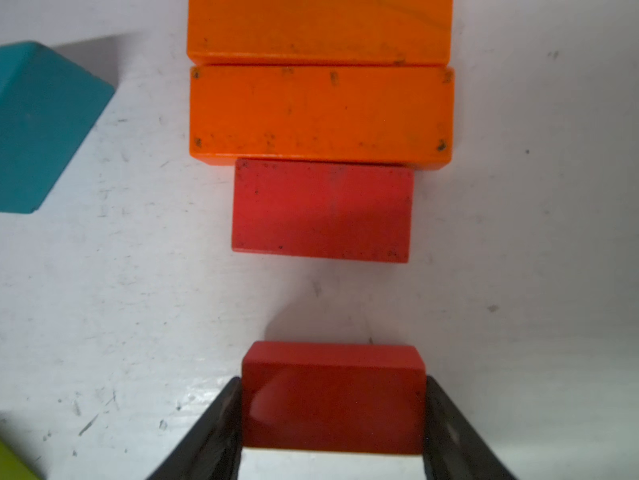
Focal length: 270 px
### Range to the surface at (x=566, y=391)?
about 98 mm

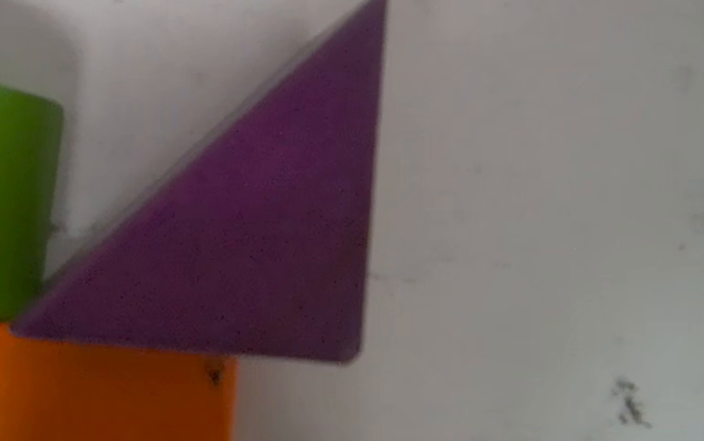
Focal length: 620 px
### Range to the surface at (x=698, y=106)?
about 128 mm

